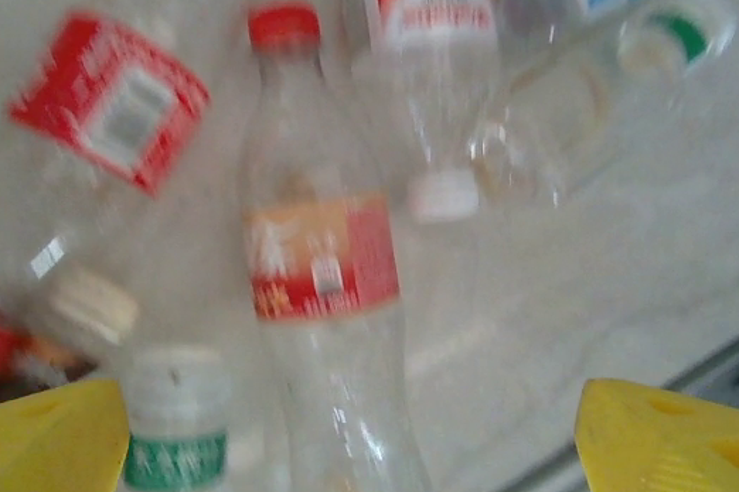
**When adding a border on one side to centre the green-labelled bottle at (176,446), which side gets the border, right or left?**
left

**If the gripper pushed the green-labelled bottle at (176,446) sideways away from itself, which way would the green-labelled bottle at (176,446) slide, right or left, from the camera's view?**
left

